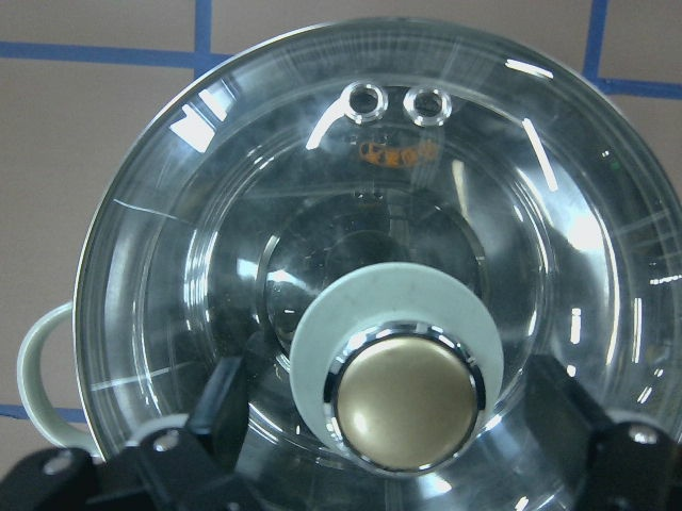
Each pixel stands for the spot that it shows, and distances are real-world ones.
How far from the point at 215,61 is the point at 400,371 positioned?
252mm

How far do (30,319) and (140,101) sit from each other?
16.4 cm

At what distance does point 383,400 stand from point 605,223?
0.399 ft

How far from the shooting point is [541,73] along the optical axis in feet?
0.581

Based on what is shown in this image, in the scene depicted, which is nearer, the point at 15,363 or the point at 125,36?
the point at 125,36

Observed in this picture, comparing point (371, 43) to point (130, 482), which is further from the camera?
point (371, 43)

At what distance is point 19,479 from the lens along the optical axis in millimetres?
91

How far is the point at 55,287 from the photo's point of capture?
330 millimetres

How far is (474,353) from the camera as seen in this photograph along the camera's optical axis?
14.7 centimetres

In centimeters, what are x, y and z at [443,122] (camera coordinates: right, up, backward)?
(3.5, 4.9, -18.6)

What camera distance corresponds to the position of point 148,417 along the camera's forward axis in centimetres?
20.2

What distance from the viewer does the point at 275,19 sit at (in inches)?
12.04

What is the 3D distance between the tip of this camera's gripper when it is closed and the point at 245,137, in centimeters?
10.5

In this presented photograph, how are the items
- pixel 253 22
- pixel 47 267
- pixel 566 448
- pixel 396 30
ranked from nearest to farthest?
pixel 566 448, pixel 396 30, pixel 253 22, pixel 47 267

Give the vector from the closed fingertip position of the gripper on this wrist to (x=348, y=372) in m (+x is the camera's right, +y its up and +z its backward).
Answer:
(-0.012, 0.007, 0.024)

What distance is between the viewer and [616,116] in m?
0.177

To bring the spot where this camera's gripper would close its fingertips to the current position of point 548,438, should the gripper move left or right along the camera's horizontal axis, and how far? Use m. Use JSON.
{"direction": "right", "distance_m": 0.040}

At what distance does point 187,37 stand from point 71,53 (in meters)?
0.072

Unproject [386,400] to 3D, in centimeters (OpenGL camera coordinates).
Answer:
(1.0, -4.0, -13.4)

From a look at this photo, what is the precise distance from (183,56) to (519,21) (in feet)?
0.688

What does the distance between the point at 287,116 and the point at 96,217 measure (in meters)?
0.080

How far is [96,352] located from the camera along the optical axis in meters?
0.191

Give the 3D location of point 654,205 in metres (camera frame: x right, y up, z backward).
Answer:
(0.113, 0.018, -0.185)

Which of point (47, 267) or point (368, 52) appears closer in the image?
point (368, 52)

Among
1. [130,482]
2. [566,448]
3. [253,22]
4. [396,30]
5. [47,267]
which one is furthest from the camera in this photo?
[47,267]

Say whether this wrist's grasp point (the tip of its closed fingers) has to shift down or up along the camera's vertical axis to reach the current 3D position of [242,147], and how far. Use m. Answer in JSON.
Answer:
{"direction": "up", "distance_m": 0.081}

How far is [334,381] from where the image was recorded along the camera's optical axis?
13.6cm
